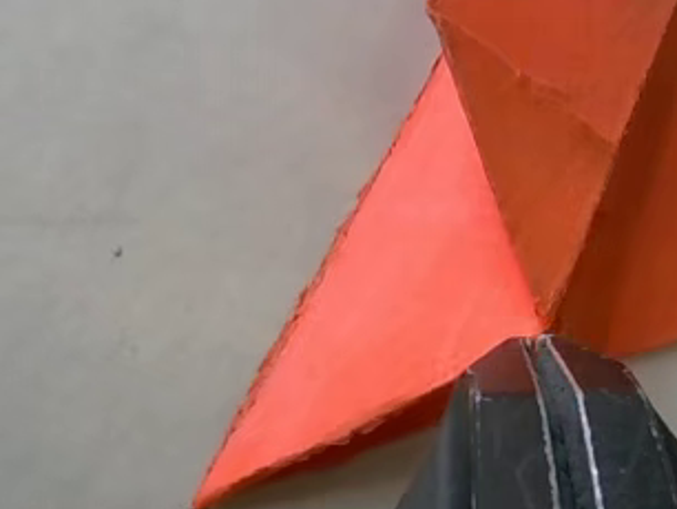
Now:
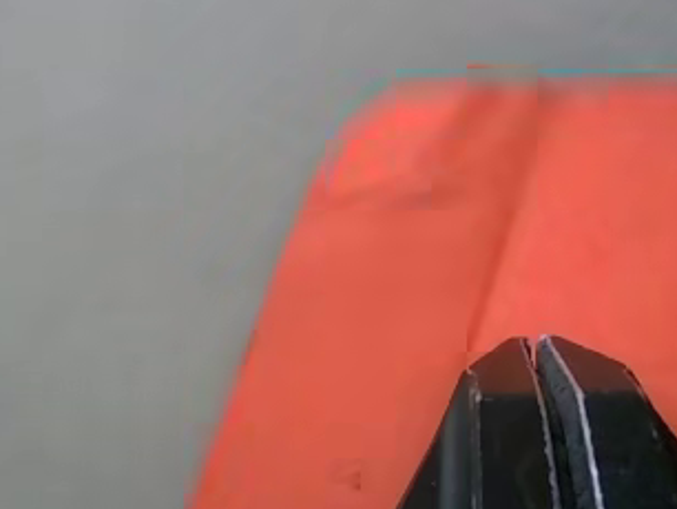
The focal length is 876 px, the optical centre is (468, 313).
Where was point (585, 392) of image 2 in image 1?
on the gripper
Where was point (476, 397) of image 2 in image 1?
on the gripper
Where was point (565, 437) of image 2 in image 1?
on the gripper
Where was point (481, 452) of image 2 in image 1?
on the gripper
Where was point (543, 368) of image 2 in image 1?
on the gripper
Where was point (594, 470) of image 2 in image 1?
on the gripper
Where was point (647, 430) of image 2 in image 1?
on the gripper
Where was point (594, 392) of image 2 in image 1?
on the gripper
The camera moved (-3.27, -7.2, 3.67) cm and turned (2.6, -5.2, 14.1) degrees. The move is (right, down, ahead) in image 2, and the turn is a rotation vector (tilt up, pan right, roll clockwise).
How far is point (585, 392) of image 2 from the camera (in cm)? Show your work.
In image 1: it moves with the camera, so can't triangulate
Depth by eye ≈ 7.3 cm
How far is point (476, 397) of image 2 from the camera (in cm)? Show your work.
In image 1: it moves with the camera, so can't triangulate
Depth by eye ≈ 7.5 cm
